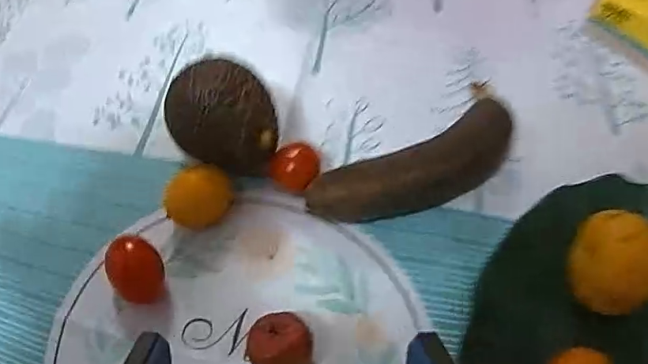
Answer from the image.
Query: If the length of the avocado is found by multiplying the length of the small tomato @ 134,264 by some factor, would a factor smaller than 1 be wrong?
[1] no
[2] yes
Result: 2
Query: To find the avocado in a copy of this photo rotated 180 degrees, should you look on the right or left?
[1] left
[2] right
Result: 2
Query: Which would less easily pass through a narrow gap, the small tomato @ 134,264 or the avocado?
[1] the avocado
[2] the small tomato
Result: 1
